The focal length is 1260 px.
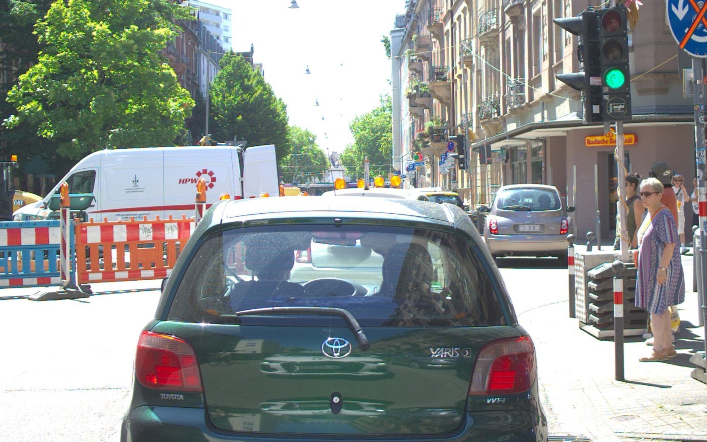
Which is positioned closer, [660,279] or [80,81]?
[660,279]

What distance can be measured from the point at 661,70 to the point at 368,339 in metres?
29.5

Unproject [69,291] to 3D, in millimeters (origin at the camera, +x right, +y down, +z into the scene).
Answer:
(-4066, 1069, 18190)

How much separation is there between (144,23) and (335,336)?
36423 mm

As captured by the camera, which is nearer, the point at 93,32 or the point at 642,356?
the point at 642,356

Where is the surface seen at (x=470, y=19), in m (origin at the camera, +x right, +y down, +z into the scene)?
(6.46, -10.62, 68.58)

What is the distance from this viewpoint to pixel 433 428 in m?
4.50

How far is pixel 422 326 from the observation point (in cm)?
468

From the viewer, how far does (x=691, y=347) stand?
38.2 feet

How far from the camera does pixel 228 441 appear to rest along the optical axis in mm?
4466

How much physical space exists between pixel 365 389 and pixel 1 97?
46444 millimetres

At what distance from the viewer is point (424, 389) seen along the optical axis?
442 centimetres

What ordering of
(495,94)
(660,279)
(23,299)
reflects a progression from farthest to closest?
1. (495,94)
2. (23,299)
3. (660,279)

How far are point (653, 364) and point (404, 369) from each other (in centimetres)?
696

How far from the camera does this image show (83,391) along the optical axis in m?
9.90

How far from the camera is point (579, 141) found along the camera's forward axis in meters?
35.2

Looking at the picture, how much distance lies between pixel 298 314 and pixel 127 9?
118ft

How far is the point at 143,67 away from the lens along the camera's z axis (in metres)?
41.0

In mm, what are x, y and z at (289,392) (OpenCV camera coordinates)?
(-217, 620, 4469)

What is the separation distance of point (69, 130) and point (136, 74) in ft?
9.33

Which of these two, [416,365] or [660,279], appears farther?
[660,279]

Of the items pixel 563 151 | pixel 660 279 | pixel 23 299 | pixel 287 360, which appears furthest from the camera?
pixel 563 151

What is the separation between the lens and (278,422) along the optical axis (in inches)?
176
